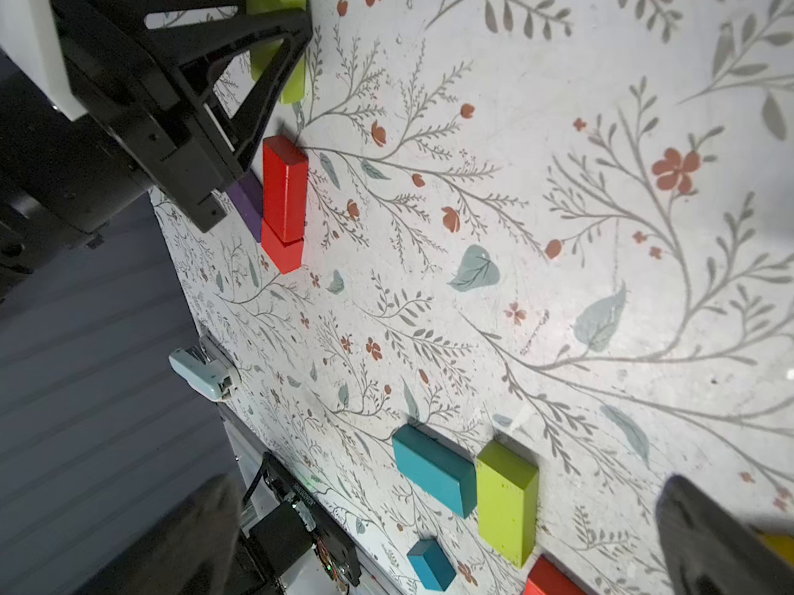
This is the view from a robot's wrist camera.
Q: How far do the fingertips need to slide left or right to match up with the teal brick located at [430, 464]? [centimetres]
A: Left: 1.5 cm.
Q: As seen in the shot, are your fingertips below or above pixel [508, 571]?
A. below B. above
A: B
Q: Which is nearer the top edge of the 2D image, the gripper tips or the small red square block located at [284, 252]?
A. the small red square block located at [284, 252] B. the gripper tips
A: A
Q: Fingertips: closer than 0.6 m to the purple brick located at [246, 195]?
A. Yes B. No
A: A
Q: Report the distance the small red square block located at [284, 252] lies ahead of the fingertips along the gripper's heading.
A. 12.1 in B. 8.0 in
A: B
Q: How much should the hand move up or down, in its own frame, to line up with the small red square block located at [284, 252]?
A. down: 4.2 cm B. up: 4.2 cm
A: A
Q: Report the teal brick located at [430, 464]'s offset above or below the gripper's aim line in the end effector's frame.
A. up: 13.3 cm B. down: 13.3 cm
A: B
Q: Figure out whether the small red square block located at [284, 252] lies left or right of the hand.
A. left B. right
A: A
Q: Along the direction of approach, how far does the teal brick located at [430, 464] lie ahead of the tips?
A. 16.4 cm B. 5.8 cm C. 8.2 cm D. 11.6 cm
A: D
